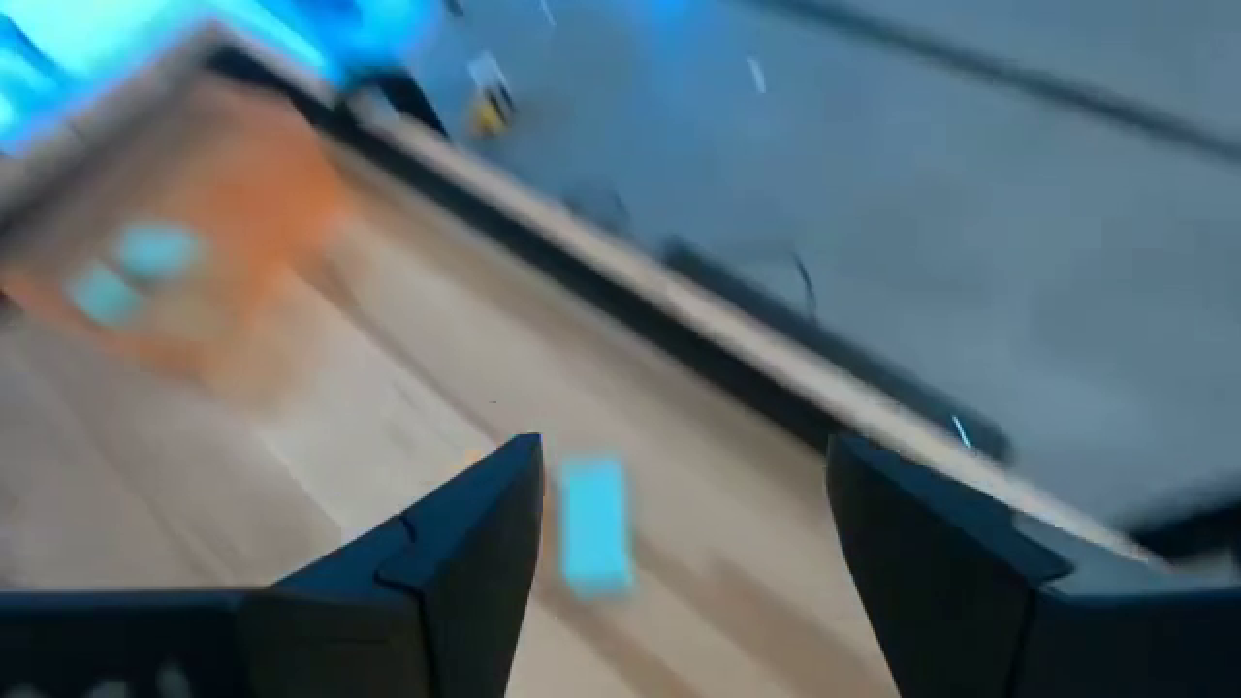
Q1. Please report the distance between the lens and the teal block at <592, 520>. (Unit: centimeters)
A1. About 30.8 cm from the camera.

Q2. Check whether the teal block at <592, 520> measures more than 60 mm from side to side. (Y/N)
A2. N

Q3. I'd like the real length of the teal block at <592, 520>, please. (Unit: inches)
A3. It comes to about 2.7 in.

